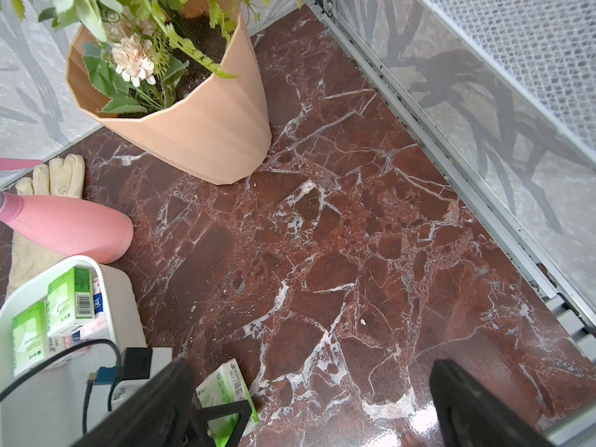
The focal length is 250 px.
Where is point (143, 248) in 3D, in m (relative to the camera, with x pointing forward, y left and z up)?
(0.424, 0.251, -0.039)

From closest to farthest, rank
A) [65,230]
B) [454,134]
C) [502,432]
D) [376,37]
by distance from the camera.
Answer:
[502,432] → [65,230] → [454,134] → [376,37]

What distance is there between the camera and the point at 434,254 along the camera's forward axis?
1.076 ft

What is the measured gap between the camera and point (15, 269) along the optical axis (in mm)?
456

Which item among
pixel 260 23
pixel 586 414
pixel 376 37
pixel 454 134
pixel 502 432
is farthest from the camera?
pixel 260 23

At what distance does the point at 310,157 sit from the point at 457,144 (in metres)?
0.24

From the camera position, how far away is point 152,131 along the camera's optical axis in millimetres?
261

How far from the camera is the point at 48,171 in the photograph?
0.50 m

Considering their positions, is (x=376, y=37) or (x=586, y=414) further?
(x=376, y=37)

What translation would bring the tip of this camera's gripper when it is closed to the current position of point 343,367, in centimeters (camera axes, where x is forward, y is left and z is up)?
(22.1, -5.3, -12.0)

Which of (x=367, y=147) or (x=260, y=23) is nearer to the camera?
(x=367, y=147)

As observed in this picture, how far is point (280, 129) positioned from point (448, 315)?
0.36 meters

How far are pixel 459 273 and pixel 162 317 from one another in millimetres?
424

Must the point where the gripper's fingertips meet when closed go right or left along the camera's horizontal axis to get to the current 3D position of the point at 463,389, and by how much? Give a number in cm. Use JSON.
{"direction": "right", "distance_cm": 4.5}

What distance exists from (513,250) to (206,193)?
46.2 cm

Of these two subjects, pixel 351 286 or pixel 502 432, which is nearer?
pixel 502 432

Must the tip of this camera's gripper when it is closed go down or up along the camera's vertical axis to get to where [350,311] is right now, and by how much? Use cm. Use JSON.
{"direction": "down", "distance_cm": 5.8}

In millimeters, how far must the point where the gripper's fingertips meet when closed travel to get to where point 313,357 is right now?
258

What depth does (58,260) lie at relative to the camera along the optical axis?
44.5 centimetres

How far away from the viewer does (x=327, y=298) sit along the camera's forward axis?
0.34 meters

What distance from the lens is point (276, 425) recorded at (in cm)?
31.4

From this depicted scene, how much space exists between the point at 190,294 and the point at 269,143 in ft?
0.83

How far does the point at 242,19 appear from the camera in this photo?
26.5cm

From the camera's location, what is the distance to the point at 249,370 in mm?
339

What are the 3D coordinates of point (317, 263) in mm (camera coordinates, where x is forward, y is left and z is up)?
(358, -29, -54)

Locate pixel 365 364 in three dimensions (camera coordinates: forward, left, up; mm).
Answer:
(311, -86, -166)

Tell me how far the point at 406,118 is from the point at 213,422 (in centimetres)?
47.6
